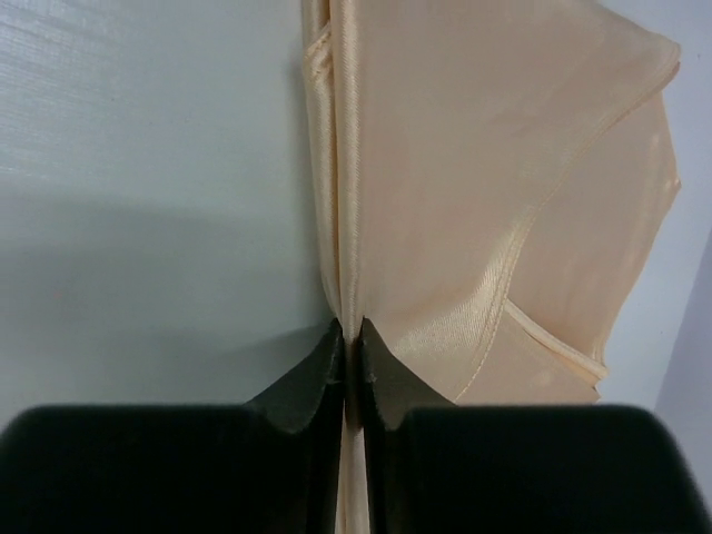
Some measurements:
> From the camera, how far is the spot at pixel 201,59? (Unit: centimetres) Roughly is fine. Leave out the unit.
10
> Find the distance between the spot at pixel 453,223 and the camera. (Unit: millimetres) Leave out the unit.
176
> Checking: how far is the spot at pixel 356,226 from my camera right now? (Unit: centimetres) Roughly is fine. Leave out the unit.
14
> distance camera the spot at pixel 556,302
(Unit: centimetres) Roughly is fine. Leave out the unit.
26
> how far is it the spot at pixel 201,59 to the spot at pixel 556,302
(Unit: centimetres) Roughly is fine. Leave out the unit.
23
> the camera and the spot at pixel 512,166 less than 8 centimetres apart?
No.
